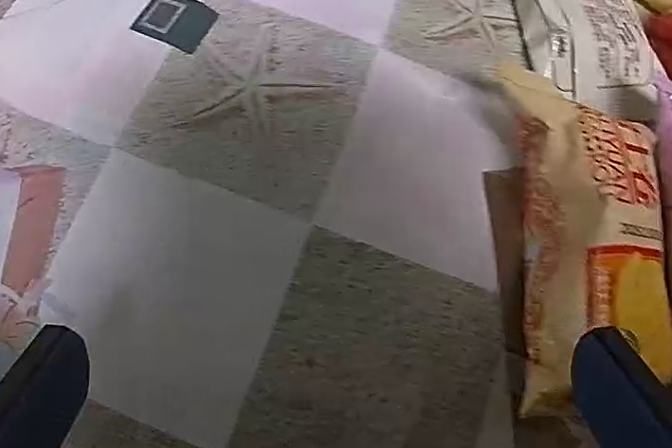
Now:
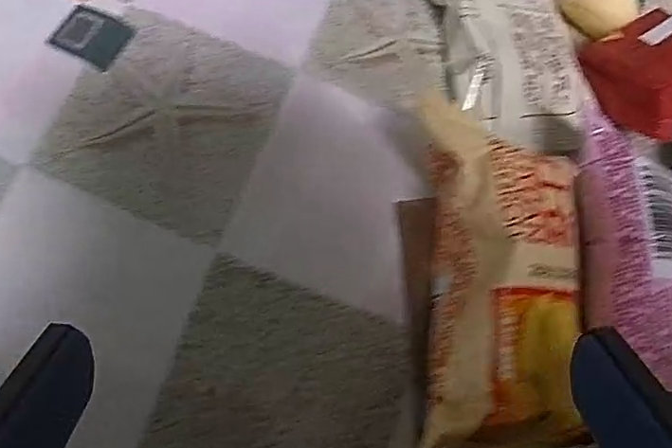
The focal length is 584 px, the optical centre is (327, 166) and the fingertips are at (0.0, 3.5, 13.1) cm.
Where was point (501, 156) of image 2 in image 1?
[587, 121]
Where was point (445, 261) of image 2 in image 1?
[536, 227]
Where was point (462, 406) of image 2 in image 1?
[558, 367]
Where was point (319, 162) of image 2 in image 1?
[407, 134]
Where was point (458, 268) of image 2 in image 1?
[549, 232]
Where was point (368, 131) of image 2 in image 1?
[452, 103]
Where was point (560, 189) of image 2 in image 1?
[644, 153]
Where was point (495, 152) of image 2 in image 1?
[580, 116]
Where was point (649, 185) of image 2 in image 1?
out of view
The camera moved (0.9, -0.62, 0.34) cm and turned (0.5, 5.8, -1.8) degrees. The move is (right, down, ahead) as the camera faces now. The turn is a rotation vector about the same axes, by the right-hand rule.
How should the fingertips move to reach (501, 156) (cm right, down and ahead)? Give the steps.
In image 1: (587, 121)
Lens distortion: too large to triangulate
Estimated depth: about 14.3 cm
Right of the camera = (x - centre x) * depth / focal length = (501 - 327) * 14.3 / 584 = 4.3 cm
Down from the camera = (y - centre y) * depth / focal length = (156 - 166) * 14.3 / 584 = -0.2 cm
Offset = (right, down, depth) - fingertips = (4.3, -0.2, 14.3) - (0.0, 3.5, 13.1) = (4.3, -3.7, 1.2) cm
Between the fingers? no
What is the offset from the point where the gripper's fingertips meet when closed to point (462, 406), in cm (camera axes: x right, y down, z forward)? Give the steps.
In image 1: (558, 367)
Lens distortion: large, but it mostly cancels out here
Corrected for the turn = (558, 367) rotated by (-0.5, -5.8, 1.8) degrees = (486, 372)
Parallax in y = 372 - 406 = -34 px
Pixels from centre = 372 - 166 = 206 px
Depth = (focal length * move down - pixels from centre * move ahead) / parallax = (584 * (-0.62) - 206 * 0.34) / (-34) = (-362.08 - 70.04) / (-34) = -432.12 / (-34) = 12.7 cm
Right of the camera: about 3.2 cm
Down from the camera: about 5.7 cm
Offset = (right, down, depth) - fingertips = (3.2, 5.7, 12.7) - (0.0, 3.5, 13.1) = (3.2, 2.2, -0.4) cm
Between the fingers? no
